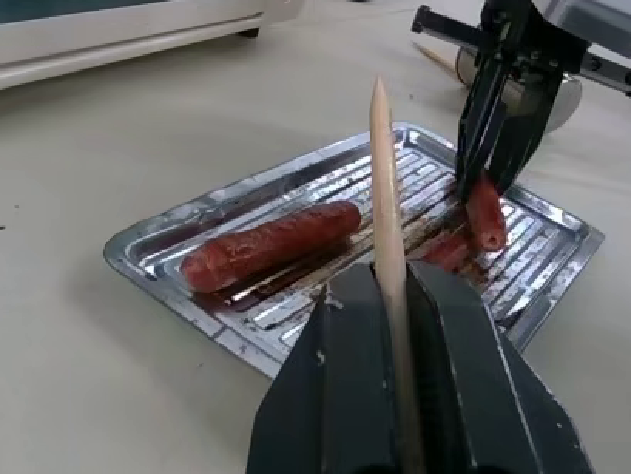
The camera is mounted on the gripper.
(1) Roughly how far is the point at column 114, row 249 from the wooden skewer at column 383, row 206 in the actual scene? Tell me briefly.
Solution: Somewhere around 13.6 cm.
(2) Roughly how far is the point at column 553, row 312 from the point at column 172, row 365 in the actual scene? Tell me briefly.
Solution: Somewhere around 15.7 cm.
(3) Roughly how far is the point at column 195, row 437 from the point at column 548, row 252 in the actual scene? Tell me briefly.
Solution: Somewhere around 18.9 cm.
